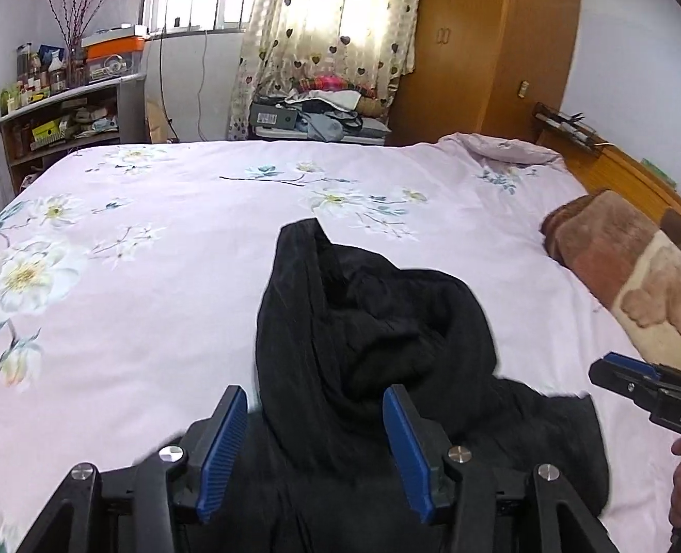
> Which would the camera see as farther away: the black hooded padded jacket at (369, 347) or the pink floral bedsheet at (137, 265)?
The pink floral bedsheet lies farther out.
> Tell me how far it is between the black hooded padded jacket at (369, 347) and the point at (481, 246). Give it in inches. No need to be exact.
Around 18 in.
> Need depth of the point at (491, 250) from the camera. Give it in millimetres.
Roughly 632 mm.
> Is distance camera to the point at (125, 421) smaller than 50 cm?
yes
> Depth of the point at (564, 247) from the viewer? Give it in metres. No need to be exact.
0.68 m.
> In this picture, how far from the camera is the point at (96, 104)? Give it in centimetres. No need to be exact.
About 101 cm from the camera.
